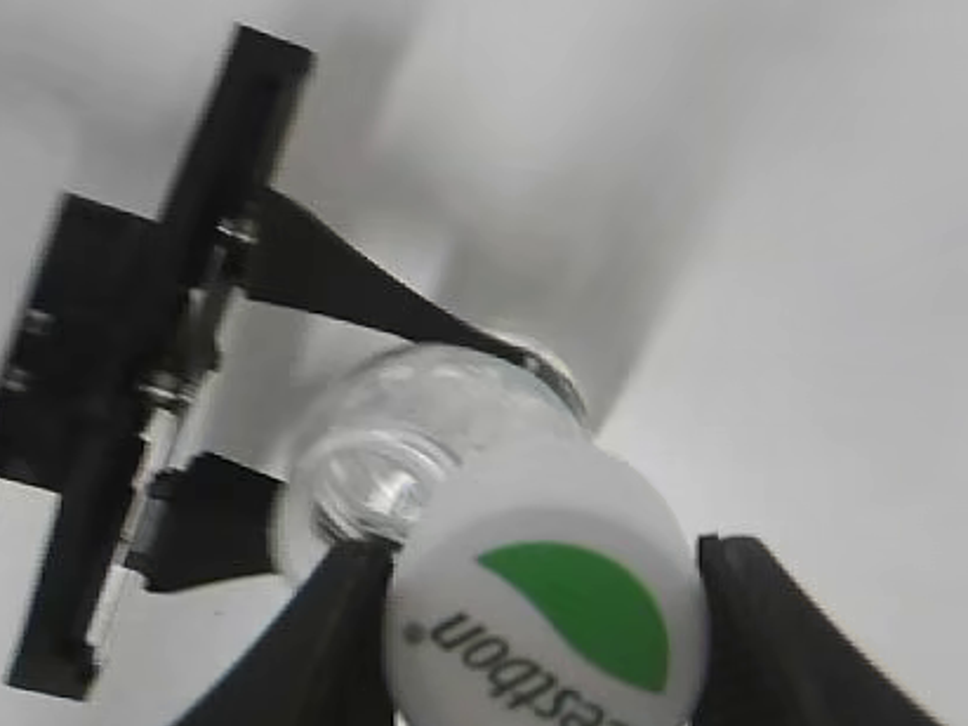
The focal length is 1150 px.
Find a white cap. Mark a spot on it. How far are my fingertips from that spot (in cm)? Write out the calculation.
Where the fingertips would meet: pixel (547, 626), depth ≈ 12.1 cm
White cap: pixel (545, 609), depth ≈ 10.8 cm
Forward = object depth - fingertip depth = 10.8 - 12.1 = -1.3 cm
Right of the fingertips ≈ 0.0 cm
Down from the fingertips ≈ -0.4 cm
Straight-line distance = √(forward² + right² + down²) = √((-1.3)² + 0.0² + (-0.4)²) = 1.4 cm
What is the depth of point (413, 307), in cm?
26.8
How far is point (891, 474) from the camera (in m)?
0.338
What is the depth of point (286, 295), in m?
0.260
